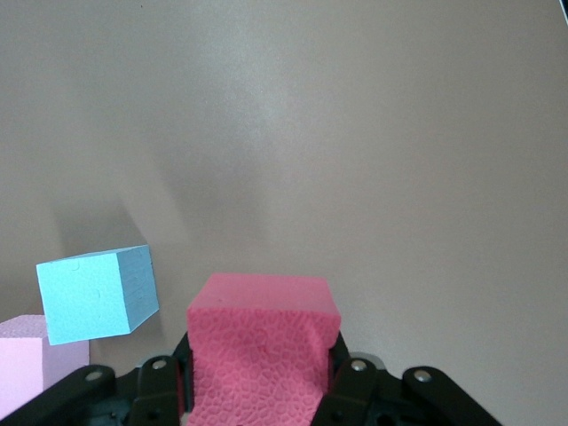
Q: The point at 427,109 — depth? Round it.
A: 12in
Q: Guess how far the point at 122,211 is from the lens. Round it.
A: 12in
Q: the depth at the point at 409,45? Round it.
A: 12in
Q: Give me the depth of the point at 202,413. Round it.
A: 5in
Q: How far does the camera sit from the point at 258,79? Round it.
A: 12in
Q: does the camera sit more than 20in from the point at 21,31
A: no
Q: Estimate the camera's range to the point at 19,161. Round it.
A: 12in
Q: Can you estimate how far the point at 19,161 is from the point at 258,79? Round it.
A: 9in
